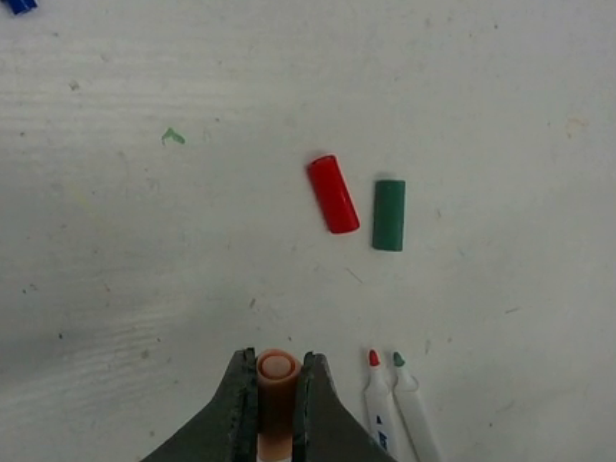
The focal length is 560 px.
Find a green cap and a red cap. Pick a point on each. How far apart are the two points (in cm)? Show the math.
Green cap: pixel (388, 215), depth ≈ 23.9 cm
Red cap: pixel (331, 193), depth ≈ 22.2 cm
Difference across the image ≈ 2.6 cm
Depth difference = 23.9 - 22.2 = 1.7 cm
Straight-line distance = √(difference across the image² + depth difference²) = √(2.6² + 1.7²) = 3.1 cm
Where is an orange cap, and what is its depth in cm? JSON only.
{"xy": [274, 398], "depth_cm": 10.5}
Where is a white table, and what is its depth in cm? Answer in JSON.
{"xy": [546, 63], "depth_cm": 28.8}
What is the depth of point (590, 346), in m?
0.359
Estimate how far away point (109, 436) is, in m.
0.197
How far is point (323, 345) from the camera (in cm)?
24.1
